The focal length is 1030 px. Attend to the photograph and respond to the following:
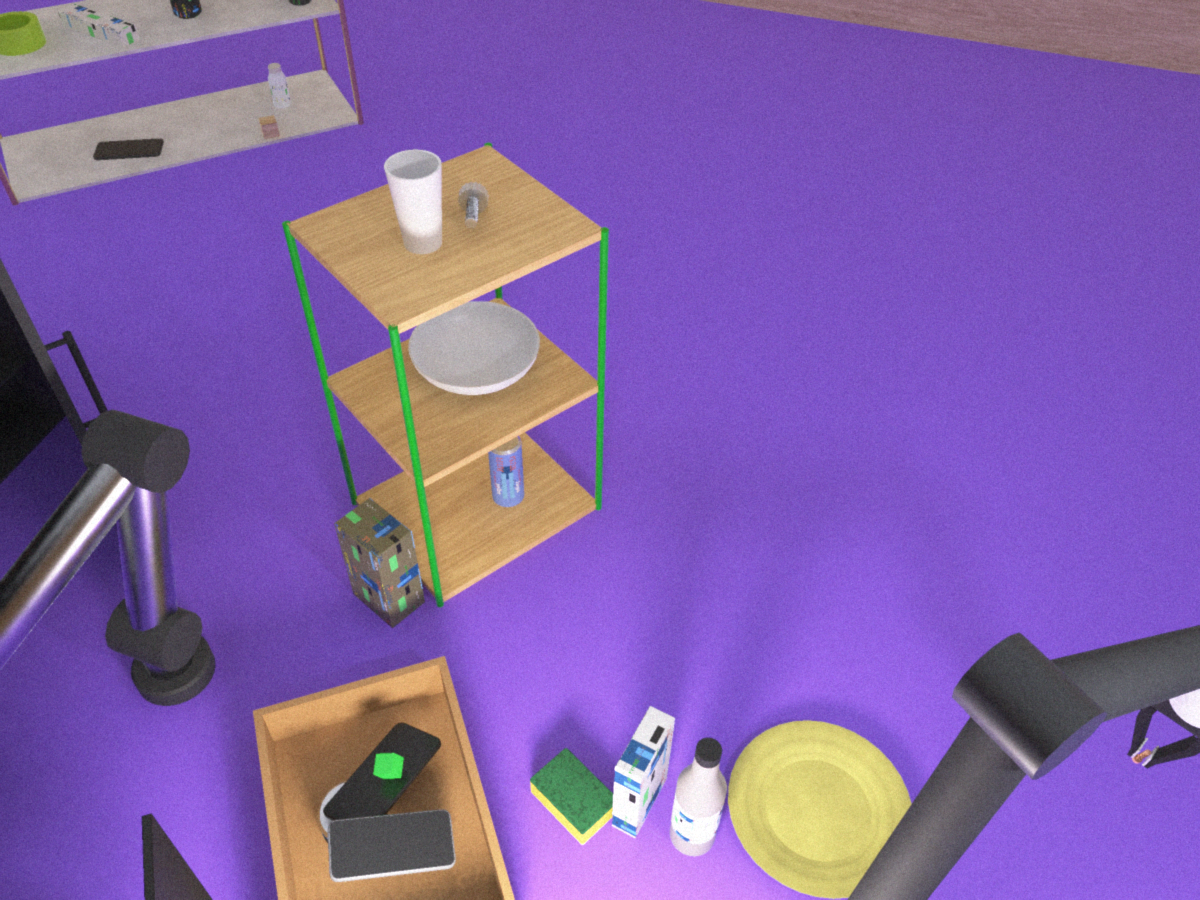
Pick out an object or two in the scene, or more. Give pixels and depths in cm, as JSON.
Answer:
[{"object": "plate", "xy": [815, 805], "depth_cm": 136.1}]

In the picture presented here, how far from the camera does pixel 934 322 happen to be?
2.052 metres

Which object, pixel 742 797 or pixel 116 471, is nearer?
pixel 116 471

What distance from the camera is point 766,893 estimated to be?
1286 mm

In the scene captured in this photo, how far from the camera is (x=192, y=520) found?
167.9cm

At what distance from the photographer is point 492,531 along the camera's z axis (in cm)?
165.6

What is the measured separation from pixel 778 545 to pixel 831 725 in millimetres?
330

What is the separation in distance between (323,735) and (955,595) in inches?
38.02

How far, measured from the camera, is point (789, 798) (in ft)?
4.485

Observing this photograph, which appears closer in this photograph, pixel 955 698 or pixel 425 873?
pixel 955 698

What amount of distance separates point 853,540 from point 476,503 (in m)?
0.618

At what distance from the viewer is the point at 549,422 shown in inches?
72.63

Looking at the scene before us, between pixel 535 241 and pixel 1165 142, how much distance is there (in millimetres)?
1997

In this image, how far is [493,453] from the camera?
1.599 metres

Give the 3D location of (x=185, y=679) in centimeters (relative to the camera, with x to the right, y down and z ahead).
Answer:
(-58.0, 32.1, 144.0)

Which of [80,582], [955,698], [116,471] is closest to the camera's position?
[955,698]

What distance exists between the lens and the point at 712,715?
1.453m

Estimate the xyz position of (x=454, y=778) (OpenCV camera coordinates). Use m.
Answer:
(-0.195, 0.440, 1.380)
